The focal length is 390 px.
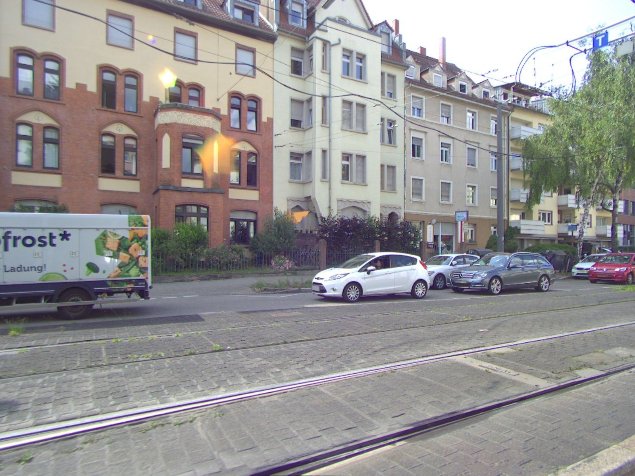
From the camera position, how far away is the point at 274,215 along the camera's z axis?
71.4ft

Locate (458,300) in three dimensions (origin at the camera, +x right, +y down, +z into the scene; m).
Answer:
(3.74, 1.60, 10.52)

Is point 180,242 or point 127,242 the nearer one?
point 127,242

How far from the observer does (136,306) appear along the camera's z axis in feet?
33.8

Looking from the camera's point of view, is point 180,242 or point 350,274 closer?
point 350,274

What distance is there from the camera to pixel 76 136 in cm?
1961

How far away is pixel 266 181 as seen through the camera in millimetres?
25101

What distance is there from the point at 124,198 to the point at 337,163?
13130mm

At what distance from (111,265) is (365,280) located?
686 cm

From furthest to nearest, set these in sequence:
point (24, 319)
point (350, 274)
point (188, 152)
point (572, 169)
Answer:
point (572, 169) > point (188, 152) > point (350, 274) > point (24, 319)

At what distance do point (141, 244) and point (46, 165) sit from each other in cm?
1443

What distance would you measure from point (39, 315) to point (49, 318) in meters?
0.72

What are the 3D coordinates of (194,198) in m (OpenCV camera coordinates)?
(-6.63, -2.02, 20.76)

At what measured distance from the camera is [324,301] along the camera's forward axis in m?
11.1

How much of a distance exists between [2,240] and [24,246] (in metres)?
0.40

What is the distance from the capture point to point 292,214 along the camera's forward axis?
22282mm

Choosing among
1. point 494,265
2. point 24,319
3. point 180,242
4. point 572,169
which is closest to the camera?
point 24,319

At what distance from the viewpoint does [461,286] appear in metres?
15.2

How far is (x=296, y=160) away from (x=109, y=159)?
1216 centimetres

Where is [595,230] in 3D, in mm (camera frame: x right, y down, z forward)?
(31837, -862, 46126)

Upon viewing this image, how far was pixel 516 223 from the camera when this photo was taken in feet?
122

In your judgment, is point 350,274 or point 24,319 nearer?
point 24,319

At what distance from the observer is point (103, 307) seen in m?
10.0
